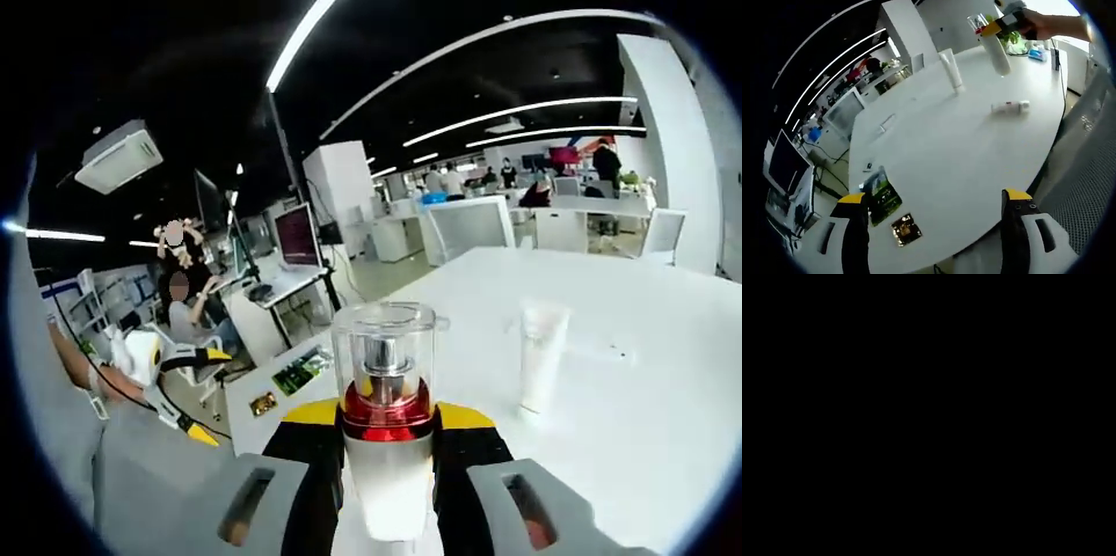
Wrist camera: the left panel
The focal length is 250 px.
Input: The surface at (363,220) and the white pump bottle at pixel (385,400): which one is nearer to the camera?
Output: The white pump bottle at pixel (385,400).
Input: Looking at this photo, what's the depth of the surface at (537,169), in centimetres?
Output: 404.1 cm.
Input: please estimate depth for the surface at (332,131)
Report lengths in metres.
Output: 3.853 m.
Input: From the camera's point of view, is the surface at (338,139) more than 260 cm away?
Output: Yes.
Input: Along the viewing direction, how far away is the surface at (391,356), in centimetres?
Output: 7.6 cm.
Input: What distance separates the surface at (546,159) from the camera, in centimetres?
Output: 364.2 cm.
